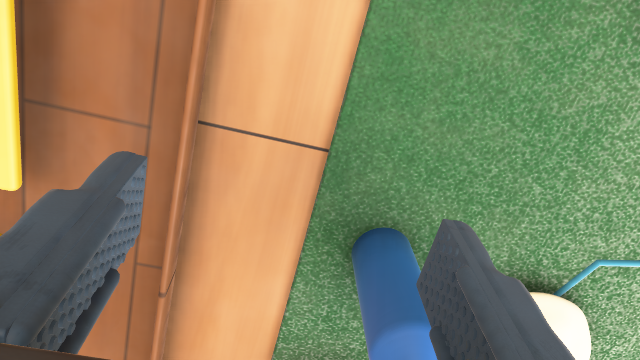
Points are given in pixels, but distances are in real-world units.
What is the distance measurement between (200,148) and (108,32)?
9.1 cm

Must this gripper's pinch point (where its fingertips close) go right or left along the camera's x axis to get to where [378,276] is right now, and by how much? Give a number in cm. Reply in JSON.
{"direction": "right", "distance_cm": 4.6}

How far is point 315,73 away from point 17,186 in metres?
0.196

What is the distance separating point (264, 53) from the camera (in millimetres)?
295

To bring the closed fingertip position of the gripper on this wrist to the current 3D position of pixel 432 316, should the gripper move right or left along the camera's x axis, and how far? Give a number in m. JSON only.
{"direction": "right", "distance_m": 0.044}

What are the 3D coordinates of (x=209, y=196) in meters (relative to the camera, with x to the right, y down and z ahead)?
(-0.080, 0.012, 0.336)

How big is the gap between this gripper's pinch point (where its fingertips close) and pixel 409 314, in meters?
0.136

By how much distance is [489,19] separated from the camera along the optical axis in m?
0.287

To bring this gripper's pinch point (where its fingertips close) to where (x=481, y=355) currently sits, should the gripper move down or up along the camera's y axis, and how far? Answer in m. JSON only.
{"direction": "down", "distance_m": 0.028}

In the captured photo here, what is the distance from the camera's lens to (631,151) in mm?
327

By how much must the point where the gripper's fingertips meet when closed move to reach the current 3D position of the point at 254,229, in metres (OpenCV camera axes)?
(-0.040, 0.022, 0.196)

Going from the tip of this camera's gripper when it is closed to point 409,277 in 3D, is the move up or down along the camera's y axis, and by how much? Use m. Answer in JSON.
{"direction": "down", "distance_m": 0.047}

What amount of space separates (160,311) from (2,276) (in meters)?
0.270

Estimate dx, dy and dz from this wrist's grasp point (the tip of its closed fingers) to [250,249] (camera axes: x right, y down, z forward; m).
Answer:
(-0.044, 0.039, 0.203)

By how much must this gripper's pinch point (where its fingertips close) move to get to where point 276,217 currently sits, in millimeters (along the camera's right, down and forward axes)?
(-23, 13, 192)

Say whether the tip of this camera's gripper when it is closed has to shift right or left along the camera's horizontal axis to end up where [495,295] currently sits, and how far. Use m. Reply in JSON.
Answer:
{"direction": "right", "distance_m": 0.054}

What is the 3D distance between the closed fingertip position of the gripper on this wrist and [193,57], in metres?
0.150

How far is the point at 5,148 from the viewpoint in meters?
0.268

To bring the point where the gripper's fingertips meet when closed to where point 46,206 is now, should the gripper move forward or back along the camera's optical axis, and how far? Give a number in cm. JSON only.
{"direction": "back", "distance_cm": 4.9}

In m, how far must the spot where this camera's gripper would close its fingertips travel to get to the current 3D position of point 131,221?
0.049
